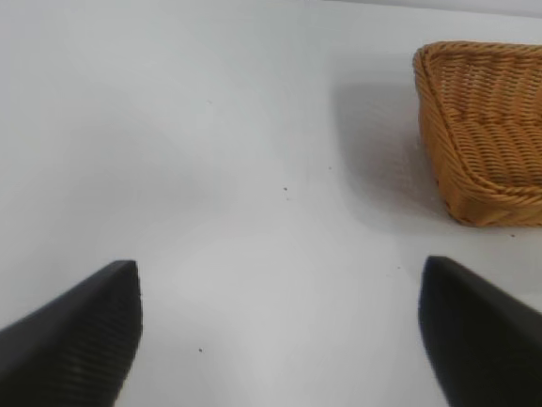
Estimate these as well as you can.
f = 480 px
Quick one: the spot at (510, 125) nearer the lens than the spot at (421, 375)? No.
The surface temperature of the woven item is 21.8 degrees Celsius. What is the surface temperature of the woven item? The surface temperature of the woven item is 21.8 degrees Celsius.
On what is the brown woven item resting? On the pale, flat surface.
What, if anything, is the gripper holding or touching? The gripper does not appear to be holding or touching anything.
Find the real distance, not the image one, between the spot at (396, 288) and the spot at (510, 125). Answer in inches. ~9.3 in.
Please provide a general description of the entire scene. The photo shows a plain, pale surface marked with a few small dark specks. A brown woven basket is partly visible at the right side, and no contents can be seen in the visible part of it. Two dark, blurred gripper fingers extend into view from the lower left and lower right.
